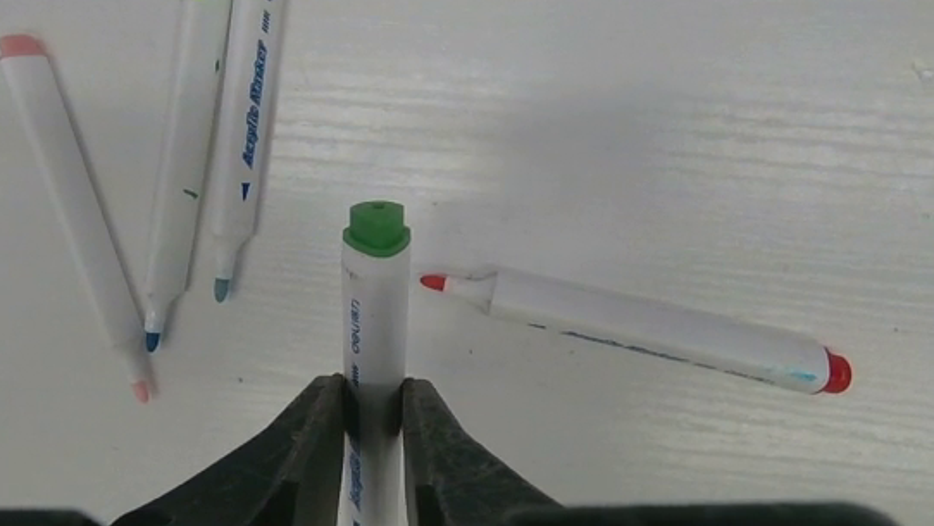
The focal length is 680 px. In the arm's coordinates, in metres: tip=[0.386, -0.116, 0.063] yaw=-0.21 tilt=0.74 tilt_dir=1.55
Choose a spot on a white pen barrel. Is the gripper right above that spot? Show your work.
White pen barrel: pixel (683, 335)
Going straight down, the gripper lands at: (373, 388)
Offset right in the image ~ 0.074 m
Offset up in the image ~ 0.006 m
Image right, in the arm's axes = (cos(yaw), sin(yaw)) = (cos(-0.21), sin(-0.21)) = (0.978, -0.208)
Image up, in the arm's axes = (-sin(yaw), cos(yaw)) = (0.208, 0.978)
Move = offset right * image right + offset up * image up = 0.074 * (0.978, -0.208) + 0.006 * (0.208, 0.978) = (0.074, -0.010) m
Target = tip + move = (0.386, -0.116) + (0.074, -0.010) = (0.460, -0.126) m
Distance to move = sqrt(0.074**2 + (-0.010)**2) = 0.075 m
Lined up (within 0.02 m)? 0.075 >= 0.02, so no
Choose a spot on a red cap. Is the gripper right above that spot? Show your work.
Red cap: pixel (840, 378)
Going straight down, the gripper lands at: (373, 388)
Offset right in the image ~ 0.115 m
Offset up in the image ~ -0.005 m
Image right, in the arm's axes = (cos(yaw), sin(yaw)) = (cos(-0.21), sin(-0.21)) = (0.978, -0.208)
Image up, in the arm's axes = (-sin(yaw), cos(yaw)) = (0.208, 0.978)
Move = offset right * image right + offset up * image up = 0.115 * (0.978, -0.208) + (-0.005) * (0.208, 0.978) = (0.111, -0.029) m
Target = tip + move = (0.386, -0.116) + (0.111, -0.029) = (0.497, -0.145) m
Distance to move = sqrt(0.111**2 + (-0.029)**2) = 0.115 m
Lined up (within 0.02 m)? 0.115 >= 0.02, so no
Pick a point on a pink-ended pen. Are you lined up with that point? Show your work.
Pink-ended pen: pixel (28, 73)
Going straight down, the gripper lands at: (373, 388)
Offset right in the image ~ -0.108 m
Offset up in the image ~ 0.078 m
Image right, in the arm's axes = (cos(yaw), sin(yaw)) = (cos(-0.21), sin(-0.21)) = (0.978, -0.208)
Image up, in the arm's axes = (-sin(yaw), cos(yaw)) = (0.208, 0.978)
Move = offset right * image right + offset up * image up = -0.108 * (0.978, -0.208) + 0.078 * (0.208, 0.978) = (-0.089, 0.099) m
Target = tip + move = (0.386, -0.116) + (-0.089, 0.099) = (0.297, -0.017) m
Distance to move = sqrt((-0.089)**2 + 0.099**2) = 0.133 m
Lined up (within 0.02 m)? 0.133 >= 0.02, so no
